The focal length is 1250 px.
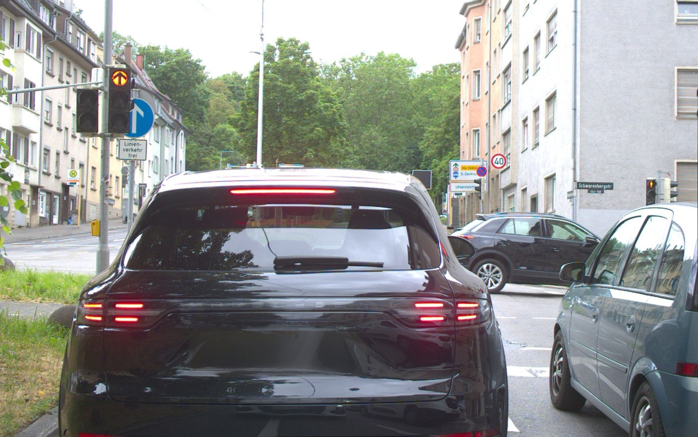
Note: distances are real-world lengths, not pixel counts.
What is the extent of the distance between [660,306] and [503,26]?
5433cm

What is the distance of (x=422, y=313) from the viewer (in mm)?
4962

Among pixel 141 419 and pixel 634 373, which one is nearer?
pixel 141 419

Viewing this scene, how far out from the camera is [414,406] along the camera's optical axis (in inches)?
191

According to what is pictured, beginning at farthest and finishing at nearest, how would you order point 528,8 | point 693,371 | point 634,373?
point 528,8, point 634,373, point 693,371

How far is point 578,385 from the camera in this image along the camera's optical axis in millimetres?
9036

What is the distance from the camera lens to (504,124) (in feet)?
195

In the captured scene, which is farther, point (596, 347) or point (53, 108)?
point (53, 108)

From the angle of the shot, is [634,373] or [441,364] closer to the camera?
[441,364]

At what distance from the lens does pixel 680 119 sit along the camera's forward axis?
118 ft

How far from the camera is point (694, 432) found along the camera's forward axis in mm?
6218

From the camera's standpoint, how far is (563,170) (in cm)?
4111

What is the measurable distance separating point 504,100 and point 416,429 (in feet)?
181

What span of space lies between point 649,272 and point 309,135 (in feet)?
178

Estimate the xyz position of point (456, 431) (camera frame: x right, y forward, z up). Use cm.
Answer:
(44, 497, -86)

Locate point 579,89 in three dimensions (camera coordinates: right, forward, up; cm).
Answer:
(713, 3820, 378)

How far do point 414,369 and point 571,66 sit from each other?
119 ft

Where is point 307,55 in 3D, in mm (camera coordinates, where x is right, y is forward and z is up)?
(-1989, 62947, 7965)

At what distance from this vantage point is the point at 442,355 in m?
4.95

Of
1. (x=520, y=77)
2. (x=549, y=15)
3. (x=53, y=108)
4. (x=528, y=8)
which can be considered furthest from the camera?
(x=53, y=108)

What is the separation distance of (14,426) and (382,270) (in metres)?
3.58

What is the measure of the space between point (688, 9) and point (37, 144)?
43.1m

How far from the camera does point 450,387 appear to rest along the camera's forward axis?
4.96 meters
